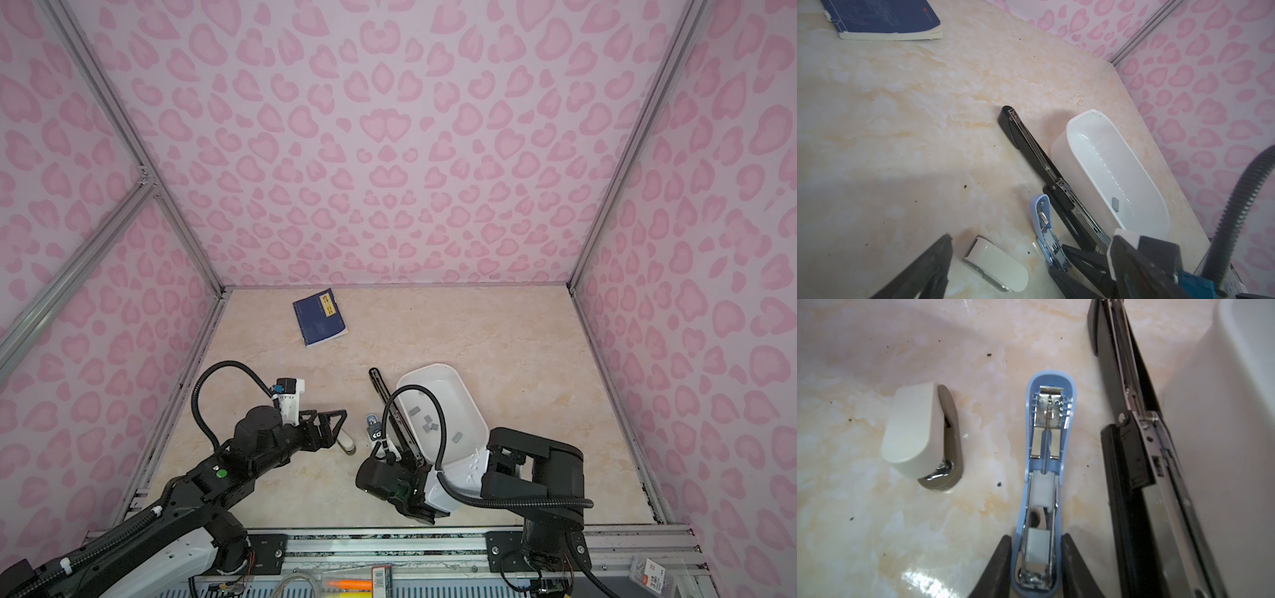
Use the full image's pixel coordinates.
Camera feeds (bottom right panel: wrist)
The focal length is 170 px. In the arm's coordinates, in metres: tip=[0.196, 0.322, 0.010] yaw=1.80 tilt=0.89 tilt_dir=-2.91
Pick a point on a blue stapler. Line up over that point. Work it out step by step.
Blue stapler: at (1046, 443)
Where the gripper would land: (1032, 544)
Gap right in the picture ~ 0.008 m
Gap up in the picture ~ 0.048 m
Picture right, in the arm's axes = (cos(yaw), sin(yaw)) = (cos(1.80), sin(1.80)) = (-0.227, 0.974)
Picture up, in the arm's axes = (-sin(yaw), cos(yaw)) = (-0.974, -0.227)
Move = gap right * picture right + gap up * picture up = 0.008 * (-0.227, 0.974) + 0.048 * (-0.974, -0.227) = (-0.049, -0.003) m
Target = tip + move = (0.196, 0.322) + (-0.049, -0.003) = (0.147, 0.319) m
Distance to move = sqrt((-0.049)**2 + (-0.003)**2) = 0.049 m
Lined up to begin with (within 0.02 m)? 0.049 >= 0.02, so no
